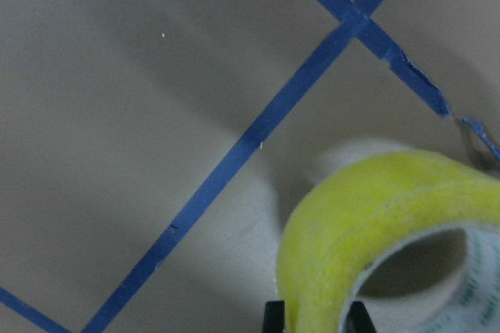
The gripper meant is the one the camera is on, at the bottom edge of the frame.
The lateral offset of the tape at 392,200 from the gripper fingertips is 0.026 m to the right.
